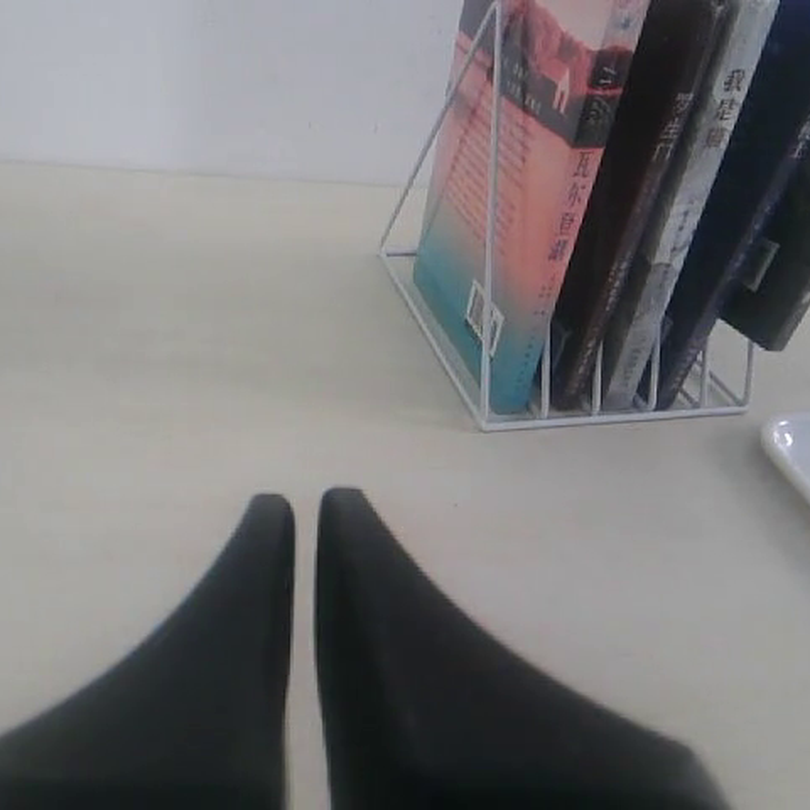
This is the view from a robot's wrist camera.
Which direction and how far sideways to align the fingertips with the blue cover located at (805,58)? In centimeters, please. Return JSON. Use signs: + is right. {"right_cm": 22.2}
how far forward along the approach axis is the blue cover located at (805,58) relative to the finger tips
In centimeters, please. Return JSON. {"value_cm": 30.0}
